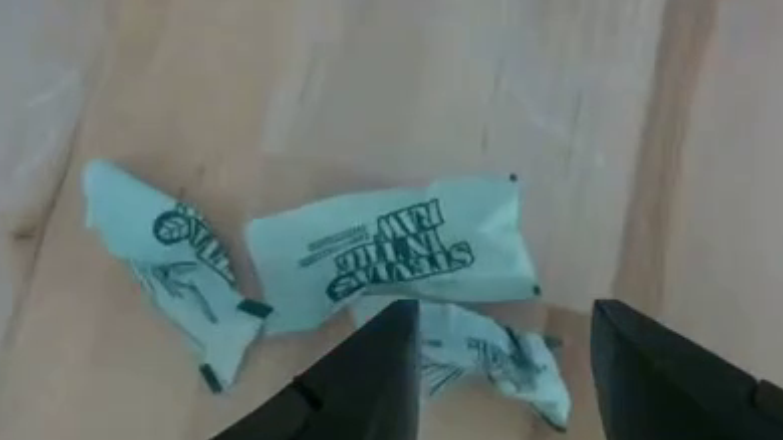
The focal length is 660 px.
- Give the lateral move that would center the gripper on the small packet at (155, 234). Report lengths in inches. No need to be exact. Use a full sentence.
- The side offset from the fingertips to the small packet at (155, 234) works out to 3 inches to the left.
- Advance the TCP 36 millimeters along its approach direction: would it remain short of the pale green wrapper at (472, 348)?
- No.
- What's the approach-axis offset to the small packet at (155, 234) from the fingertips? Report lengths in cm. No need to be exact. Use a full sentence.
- Looking down the gripper's axis, the fingertips are behind the small packet at (155, 234) by 4 centimeters.
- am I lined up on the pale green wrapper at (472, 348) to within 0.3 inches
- No.
